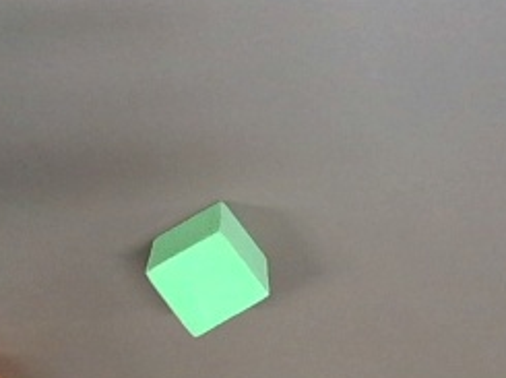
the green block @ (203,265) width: 0.074 metres
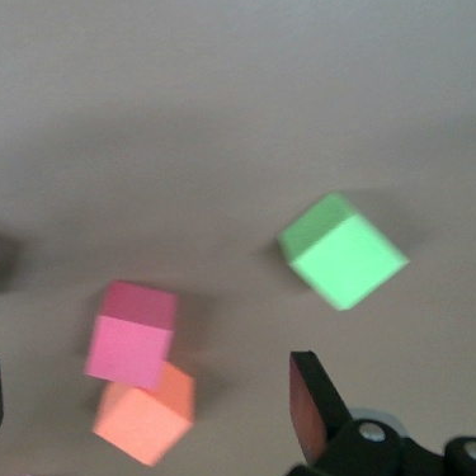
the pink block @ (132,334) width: 0.062 metres
